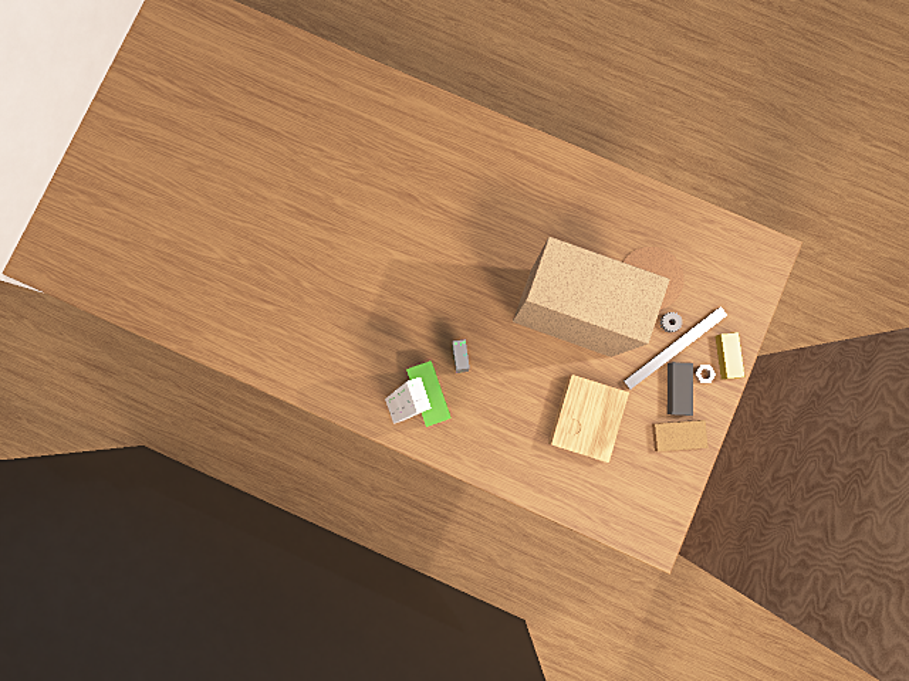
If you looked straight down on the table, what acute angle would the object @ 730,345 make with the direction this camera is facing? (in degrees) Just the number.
7
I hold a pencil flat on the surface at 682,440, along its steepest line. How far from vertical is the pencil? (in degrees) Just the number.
90
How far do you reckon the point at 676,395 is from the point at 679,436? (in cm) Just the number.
6.3
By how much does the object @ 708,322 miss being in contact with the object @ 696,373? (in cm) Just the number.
3.6
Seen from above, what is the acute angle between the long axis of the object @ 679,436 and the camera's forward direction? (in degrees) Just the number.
85
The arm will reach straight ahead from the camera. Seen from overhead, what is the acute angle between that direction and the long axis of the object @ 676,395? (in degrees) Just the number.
2
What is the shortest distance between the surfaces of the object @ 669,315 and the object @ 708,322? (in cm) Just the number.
1.2
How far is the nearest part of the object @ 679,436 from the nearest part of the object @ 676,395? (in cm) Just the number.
0.9
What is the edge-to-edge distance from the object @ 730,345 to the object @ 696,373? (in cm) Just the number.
1.2
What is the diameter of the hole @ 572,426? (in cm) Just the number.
2.4
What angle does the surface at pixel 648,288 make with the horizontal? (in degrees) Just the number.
0
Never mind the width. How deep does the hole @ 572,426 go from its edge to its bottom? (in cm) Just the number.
0.4
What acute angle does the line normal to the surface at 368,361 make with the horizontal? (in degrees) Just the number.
90
